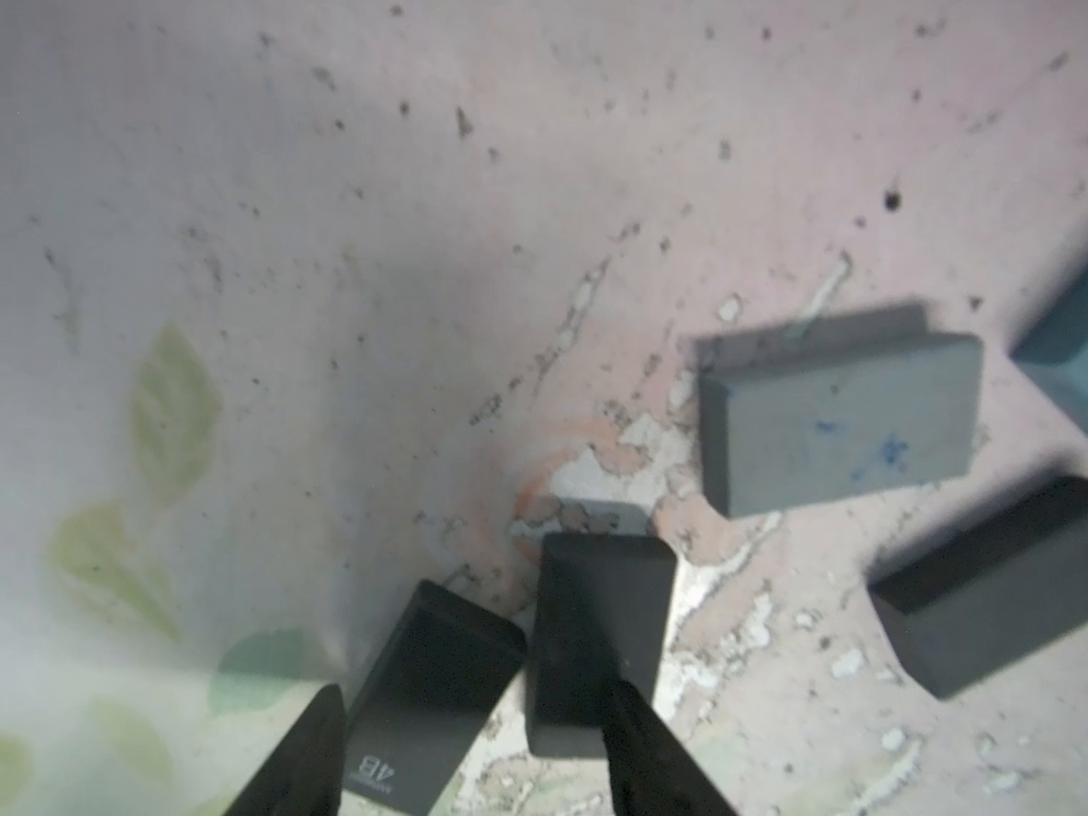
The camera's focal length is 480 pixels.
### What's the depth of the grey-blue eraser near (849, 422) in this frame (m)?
0.082

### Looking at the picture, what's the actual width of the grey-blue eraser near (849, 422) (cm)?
2.4

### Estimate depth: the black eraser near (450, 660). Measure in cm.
9.2

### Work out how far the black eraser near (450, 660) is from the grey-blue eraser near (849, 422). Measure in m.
0.082

